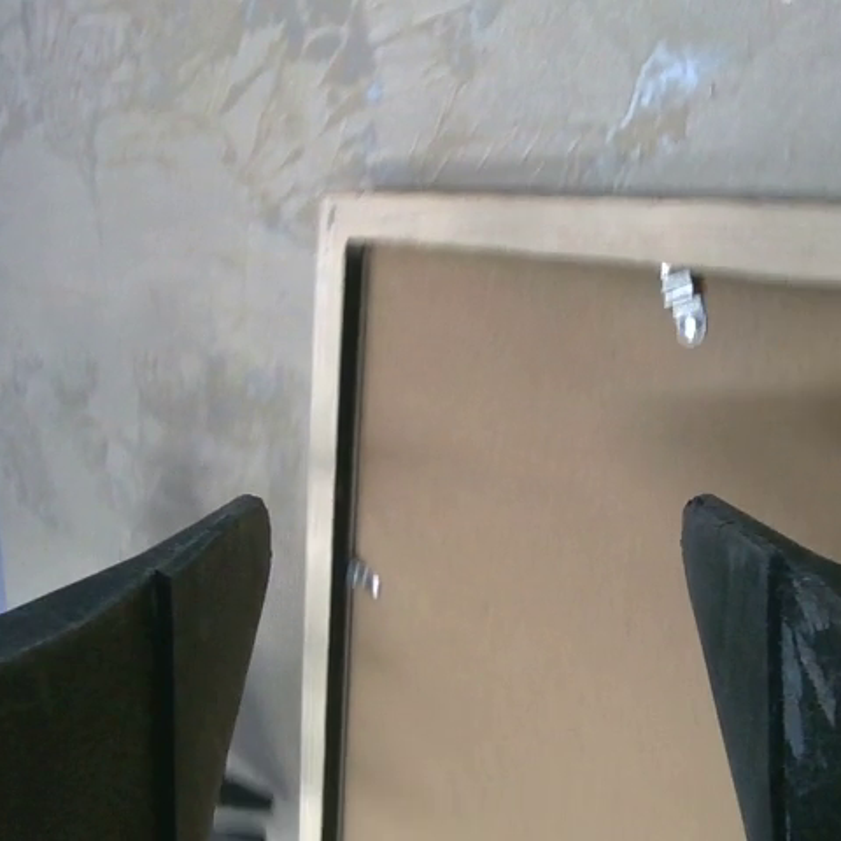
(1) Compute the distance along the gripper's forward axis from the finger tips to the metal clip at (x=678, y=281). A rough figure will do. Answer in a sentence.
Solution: The axial distance from the jaws to the metal clip at (x=678, y=281) is 6 centimeters.
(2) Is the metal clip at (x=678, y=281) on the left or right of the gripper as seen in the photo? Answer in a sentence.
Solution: To reach the metal clip at (x=678, y=281), the hand has to go right.
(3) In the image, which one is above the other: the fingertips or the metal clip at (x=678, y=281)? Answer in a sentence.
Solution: The metal clip at (x=678, y=281) appears above the fingertips in the image.
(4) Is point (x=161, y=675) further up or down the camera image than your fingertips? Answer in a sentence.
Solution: Point (x=161, y=675) is further down in the camera image.
